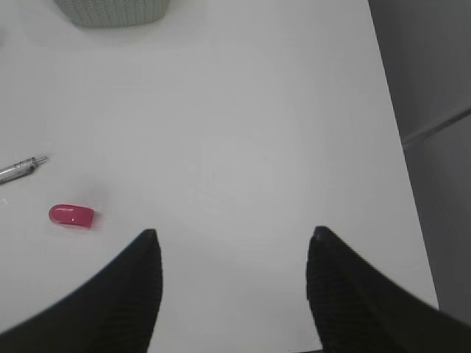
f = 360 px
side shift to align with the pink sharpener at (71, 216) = left by 6 inches
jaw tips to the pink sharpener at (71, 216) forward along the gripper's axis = 8 inches
